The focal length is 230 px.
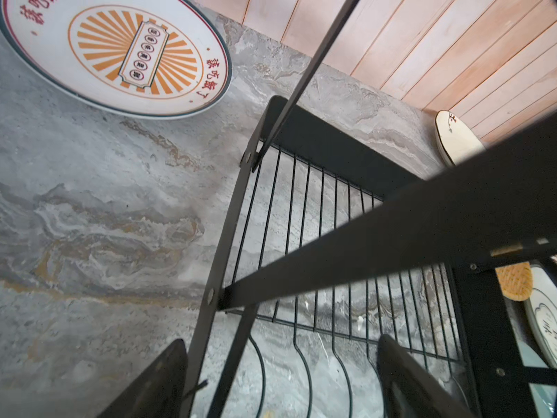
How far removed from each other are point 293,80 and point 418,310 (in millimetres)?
322

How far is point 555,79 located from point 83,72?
2.727ft

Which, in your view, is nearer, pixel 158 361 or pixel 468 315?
pixel 158 361

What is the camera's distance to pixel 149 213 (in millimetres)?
184

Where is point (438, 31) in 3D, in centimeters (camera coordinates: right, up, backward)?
(27.0, 27.9, -39.8)

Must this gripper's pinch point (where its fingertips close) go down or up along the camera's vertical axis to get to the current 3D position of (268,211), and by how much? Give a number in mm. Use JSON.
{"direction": "up", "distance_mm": 51}

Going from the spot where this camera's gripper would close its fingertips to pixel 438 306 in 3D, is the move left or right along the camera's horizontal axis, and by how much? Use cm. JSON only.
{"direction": "right", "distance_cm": 19.9}

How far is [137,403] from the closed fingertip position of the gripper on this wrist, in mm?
49

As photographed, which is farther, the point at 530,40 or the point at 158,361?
the point at 530,40

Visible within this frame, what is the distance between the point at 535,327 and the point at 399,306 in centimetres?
29.3

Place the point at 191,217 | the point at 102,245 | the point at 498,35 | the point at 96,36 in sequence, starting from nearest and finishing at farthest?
the point at 102,245, the point at 191,217, the point at 96,36, the point at 498,35

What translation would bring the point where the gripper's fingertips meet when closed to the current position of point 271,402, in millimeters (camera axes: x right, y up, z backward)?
(-6, -79, -75)

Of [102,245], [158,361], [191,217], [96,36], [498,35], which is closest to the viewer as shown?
[158,361]

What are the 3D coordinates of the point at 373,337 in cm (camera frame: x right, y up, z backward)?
(9.5, -11.9, -22.8)

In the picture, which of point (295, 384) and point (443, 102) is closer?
point (295, 384)

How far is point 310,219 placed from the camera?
25.0 centimetres

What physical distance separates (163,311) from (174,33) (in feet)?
0.875

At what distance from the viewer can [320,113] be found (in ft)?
1.095

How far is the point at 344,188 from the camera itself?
0.963 feet

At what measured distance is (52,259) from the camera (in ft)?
0.488

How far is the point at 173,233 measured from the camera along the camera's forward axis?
186 mm

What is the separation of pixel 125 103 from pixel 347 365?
0.285 m

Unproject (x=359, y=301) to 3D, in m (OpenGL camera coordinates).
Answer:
(0.083, -0.089, -0.237)

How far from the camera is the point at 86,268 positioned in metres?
0.155

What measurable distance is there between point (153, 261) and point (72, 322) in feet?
0.174

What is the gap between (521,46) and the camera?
17.15 inches

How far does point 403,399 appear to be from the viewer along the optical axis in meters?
0.072
